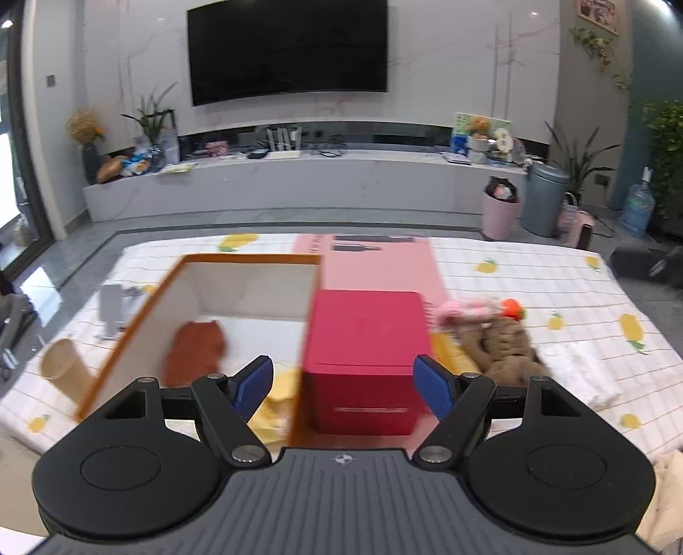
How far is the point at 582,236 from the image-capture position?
50.51 inches

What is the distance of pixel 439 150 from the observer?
1787 mm

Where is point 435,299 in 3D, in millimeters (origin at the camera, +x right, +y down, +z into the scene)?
(156, 25, 517)

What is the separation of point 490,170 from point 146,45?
233.7cm

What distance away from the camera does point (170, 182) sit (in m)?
1.722

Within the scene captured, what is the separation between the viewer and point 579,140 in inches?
63.36

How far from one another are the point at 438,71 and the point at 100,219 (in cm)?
253.1

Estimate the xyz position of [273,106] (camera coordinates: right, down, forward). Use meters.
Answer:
(-0.409, -1.065, 1.668)

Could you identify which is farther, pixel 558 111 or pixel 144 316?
pixel 558 111

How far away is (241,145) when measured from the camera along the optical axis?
6.017 feet

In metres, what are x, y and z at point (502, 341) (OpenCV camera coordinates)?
(0.209, 0.074, 0.375)

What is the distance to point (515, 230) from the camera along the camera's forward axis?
1.620 m

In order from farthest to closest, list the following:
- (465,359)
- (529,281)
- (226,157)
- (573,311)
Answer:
(226,157)
(529,281)
(573,311)
(465,359)

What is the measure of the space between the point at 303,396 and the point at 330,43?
1.772 meters

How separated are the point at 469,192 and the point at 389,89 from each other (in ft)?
2.494

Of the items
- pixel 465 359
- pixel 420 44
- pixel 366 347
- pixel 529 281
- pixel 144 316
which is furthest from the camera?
pixel 420 44

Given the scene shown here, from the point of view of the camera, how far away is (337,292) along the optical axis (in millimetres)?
344

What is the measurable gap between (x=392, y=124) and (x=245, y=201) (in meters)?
0.991

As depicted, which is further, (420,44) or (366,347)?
(420,44)

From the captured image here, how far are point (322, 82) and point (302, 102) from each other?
0.198m

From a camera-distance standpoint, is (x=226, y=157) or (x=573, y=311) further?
(x=226, y=157)

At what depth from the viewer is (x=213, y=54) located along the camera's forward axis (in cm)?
137.6

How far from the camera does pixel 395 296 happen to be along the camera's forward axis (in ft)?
1.107
